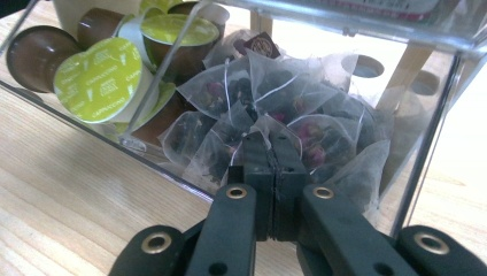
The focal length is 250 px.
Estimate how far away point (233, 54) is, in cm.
16.6
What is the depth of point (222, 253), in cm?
4.9
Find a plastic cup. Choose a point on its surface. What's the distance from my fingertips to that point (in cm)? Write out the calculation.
Where the fingertips would meet: at (262, 152), depth ≈ 11.2 cm
Plastic cup: at (41, 47), depth ≈ 17.5 cm
Forward = object depth - fingertip depth = 17.5 - 11.2 = 6.3 cm
Right of the fingertips ≈ -15.1 cm
Down from the fingertips ≈ -7.0 cm
Straight-line distance = √(forward² + right² + down²) = √(6.3² + (-15.1)² + (-7.0)²) = 17.8 cm
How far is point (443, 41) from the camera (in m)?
0.086
